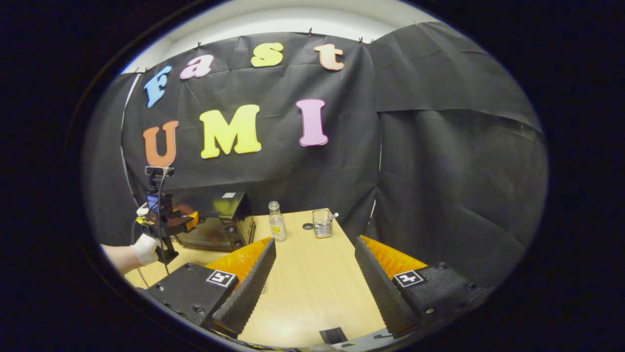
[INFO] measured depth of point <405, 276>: 0.064m.
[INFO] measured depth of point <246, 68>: 0.619m.
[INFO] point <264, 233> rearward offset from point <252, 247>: 0.510m.
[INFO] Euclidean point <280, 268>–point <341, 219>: 0.656m.
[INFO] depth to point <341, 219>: 1.023m.
